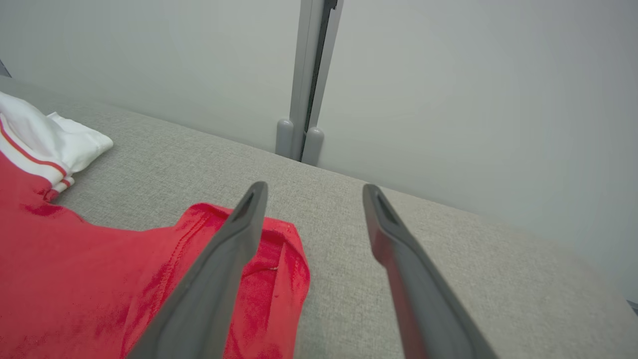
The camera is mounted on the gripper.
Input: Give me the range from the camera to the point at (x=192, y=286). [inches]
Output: 2.4 inches.
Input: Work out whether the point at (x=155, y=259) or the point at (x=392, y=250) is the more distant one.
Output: The point at (x=155, y=259), it's more distant.
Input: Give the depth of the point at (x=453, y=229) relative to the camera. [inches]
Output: 10.7 inches or so.
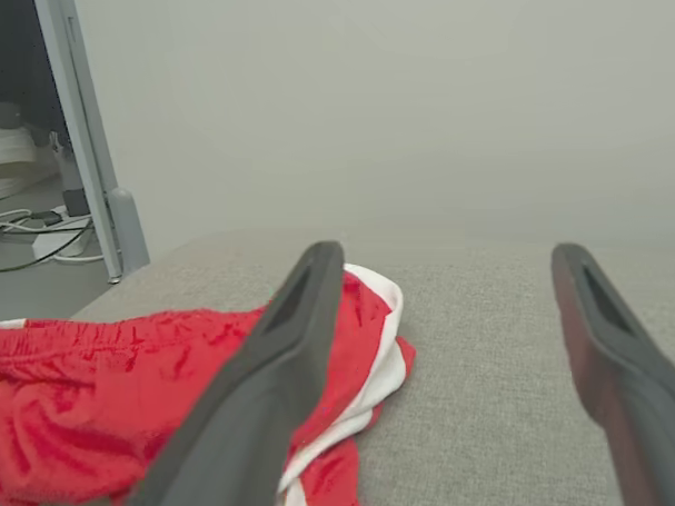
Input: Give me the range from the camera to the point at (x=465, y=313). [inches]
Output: 14.0 inches.
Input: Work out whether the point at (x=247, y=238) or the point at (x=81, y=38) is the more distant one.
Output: The point at (x=81, y=38), it's more distant.
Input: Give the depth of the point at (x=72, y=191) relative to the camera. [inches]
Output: 58.7 inches or so.
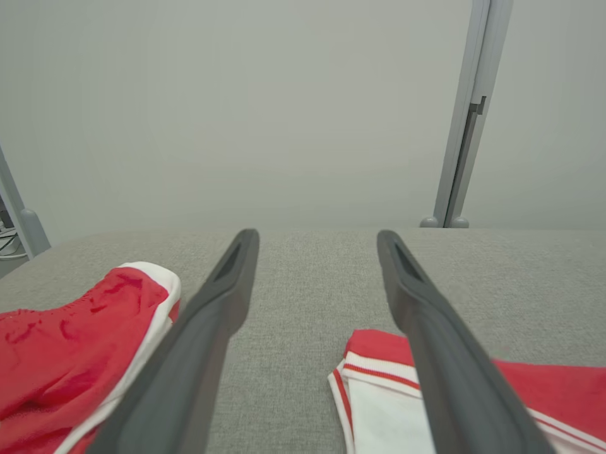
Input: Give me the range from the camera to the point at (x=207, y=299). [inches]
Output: 3.0 inches.
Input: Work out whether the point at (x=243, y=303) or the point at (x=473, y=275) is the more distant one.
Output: The point at (x=473, y=275), it's more distant.
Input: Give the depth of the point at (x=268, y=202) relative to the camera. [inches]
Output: 27.9 inches or so.
